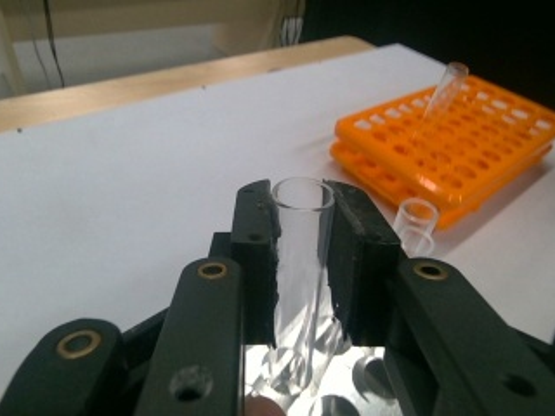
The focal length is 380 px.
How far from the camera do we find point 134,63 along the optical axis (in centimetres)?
188.4

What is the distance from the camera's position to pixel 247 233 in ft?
0.274

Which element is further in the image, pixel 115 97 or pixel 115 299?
pixel 115 97

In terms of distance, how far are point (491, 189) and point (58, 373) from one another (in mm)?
347

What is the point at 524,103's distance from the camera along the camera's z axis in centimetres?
41.9

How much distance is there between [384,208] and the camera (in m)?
0.324

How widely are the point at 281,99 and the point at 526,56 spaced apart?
944 mm

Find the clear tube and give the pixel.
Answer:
[302, 260]

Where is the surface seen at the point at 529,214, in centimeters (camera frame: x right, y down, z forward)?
(23.0, 0.6, 35.3)

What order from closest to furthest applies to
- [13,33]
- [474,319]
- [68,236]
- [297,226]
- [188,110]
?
[474,319] < [297,226] < [68,236] < [188,110] < [13,33]

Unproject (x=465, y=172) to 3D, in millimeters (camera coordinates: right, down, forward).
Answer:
(150, -28, 307)

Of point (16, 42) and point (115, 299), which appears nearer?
point (115, 299)

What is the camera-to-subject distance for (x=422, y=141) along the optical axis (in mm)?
326

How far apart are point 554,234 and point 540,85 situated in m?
0.919

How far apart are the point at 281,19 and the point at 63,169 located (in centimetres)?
175.9

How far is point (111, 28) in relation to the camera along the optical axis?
1405mm

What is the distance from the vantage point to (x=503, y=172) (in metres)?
0.313

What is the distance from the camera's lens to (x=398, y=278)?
77 mm
